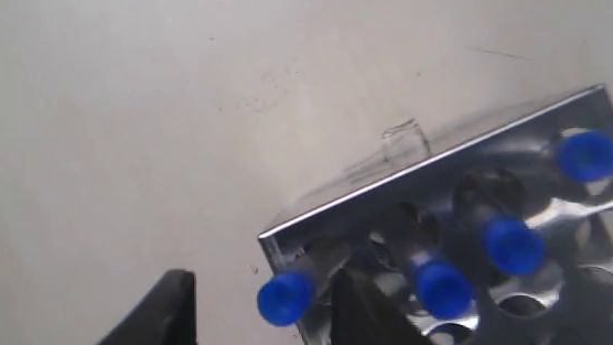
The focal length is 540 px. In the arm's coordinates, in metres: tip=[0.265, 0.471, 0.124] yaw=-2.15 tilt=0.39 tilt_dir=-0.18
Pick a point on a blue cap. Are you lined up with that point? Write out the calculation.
Blue cap: at (589, 155)
Going straight down, the gripper lands at: (269, 301)
Offset right in the picture ≈ 0.072 m
Offset up in the picture ≈ 0.036 m
Picture right, in the arm's axes = (cos(yaw), sin(yaw)) = (cos(-2.15), sin(-2.15)) = (-0.547, -0.837)
Picture up, in the arm's axes = (-sin(yaw), cos(yaw)) = (0.837, -0.547)
Move = offset right × picture right + offset up × picture up = 0.072 × (-0.547, -0.837) + 0.036 × (0.837, -0.547) = (-0.009, -0.080) m
New position = tip + move = (0.265, 0.471) + (-0.009, -0.080) = (0.256, 0.391) m
Length of the move = √((-0.009)² + (-0.080)²) = 0.081 m
Lined up (within 0.02 m)? 0.081 ≥ 0.02, so no
